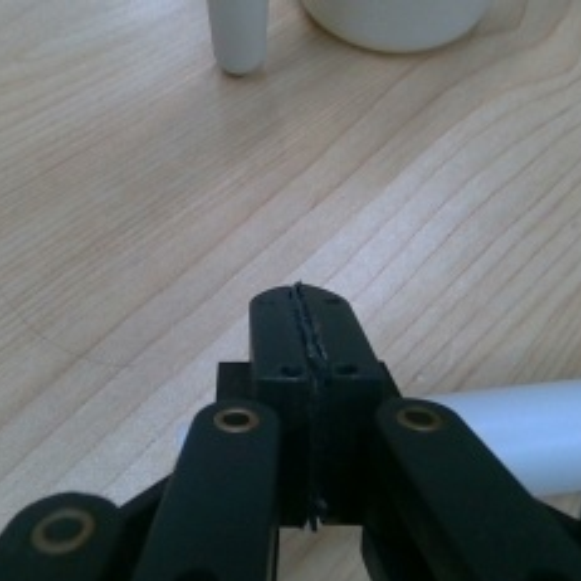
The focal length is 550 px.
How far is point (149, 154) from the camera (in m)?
0.17
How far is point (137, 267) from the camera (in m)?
0.16
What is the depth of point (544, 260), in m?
0.16
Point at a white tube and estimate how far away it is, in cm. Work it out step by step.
Position in the image: (235, 56)
Opposite edges: (212, 37), (265, 37)
Size in pixels = 265 − 212 = 53 px
Physical size ≈ 1.6 cm
Depth = focal length × physical size / size in pixels = 550 × 1.6 / 53 = 16.6 cm
